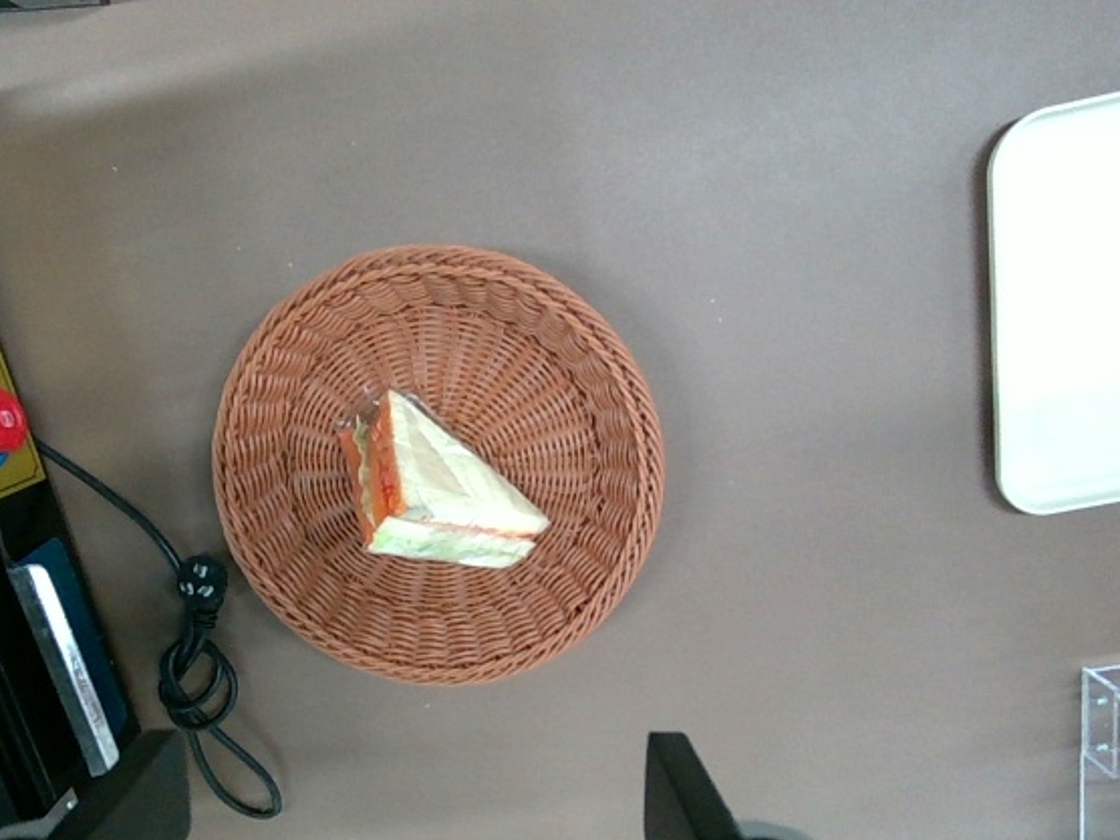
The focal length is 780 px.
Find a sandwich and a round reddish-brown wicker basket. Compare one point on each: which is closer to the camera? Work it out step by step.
Sandwich: at (434, 494), depth ≈ 44.9 cm
Round reddish-brown wicker basket: at (295, 381), depth ≈ 53.1 cm
Depths: 44.9 < 53.1
Answer: sandwich
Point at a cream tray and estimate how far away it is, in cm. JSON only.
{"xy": [1060, 305], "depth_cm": 51.2}
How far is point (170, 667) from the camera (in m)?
0.595
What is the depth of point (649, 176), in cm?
50.4
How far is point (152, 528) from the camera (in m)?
0.578
